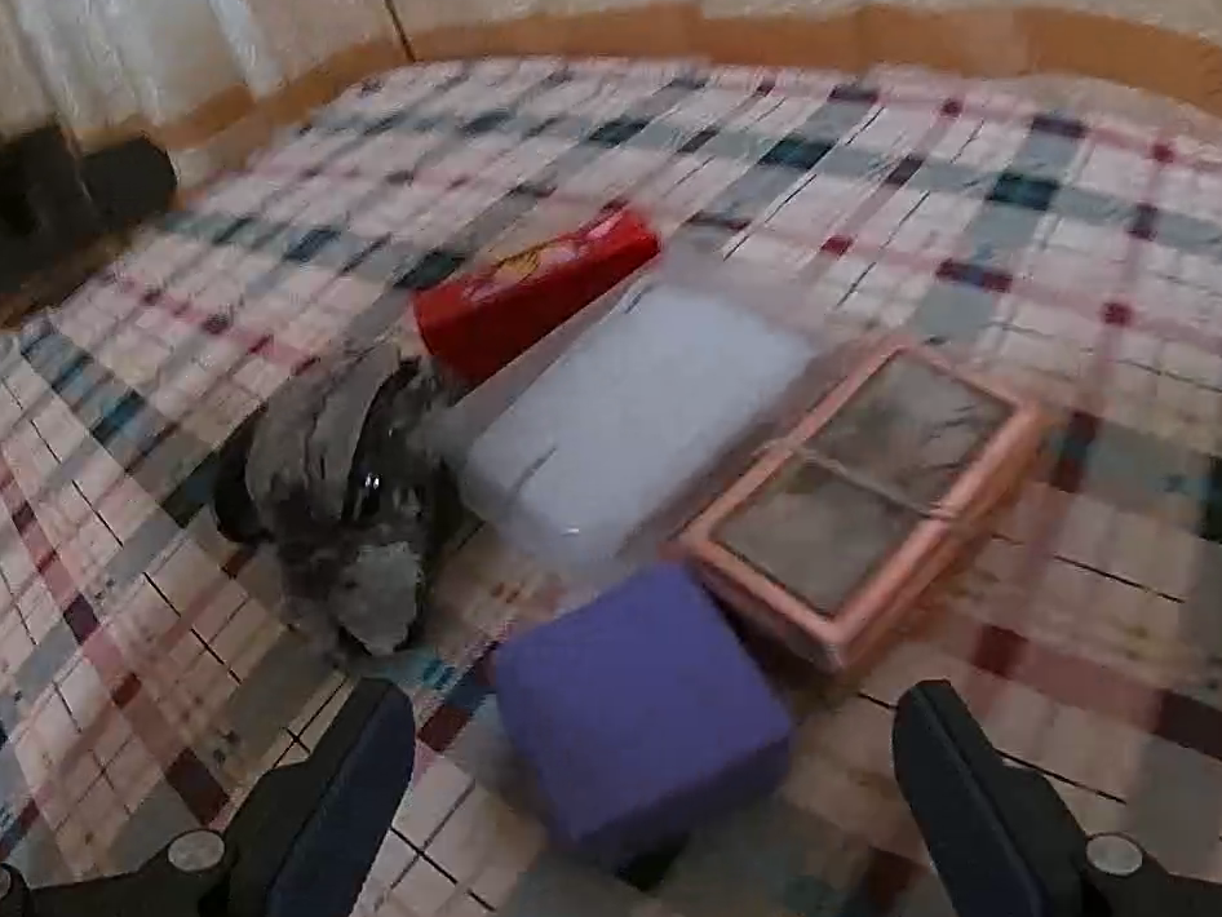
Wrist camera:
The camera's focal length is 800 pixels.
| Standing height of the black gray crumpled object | 4.9 centimetres. |
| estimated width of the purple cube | 3.8 centimetres. |
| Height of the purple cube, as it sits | 2.2 centimetres. |
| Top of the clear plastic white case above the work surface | 2.4 centimetres. |
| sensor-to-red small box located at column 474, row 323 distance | 18.4 centimetres. |
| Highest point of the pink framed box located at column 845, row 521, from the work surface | 1.9 centimetres. |
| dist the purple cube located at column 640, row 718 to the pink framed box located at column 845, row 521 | 5.0 centimetres. |
